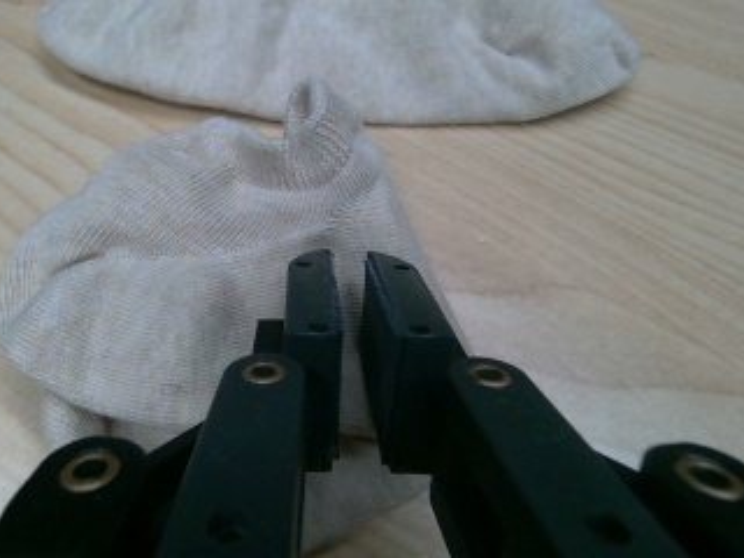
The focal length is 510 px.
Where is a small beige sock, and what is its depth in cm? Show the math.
Pixel: (456, 61)
Edges: (63, 62), (635, 62)
Size in the image = 635 − 63 = 572 px
Real size ≈ 16.4 cm
Distance from the camera = focal length × real size / size in the image = 510 × 16.4 / 572 = 14.6 cm
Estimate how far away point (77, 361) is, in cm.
8.8
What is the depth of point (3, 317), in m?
0.092
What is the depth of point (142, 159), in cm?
10.4
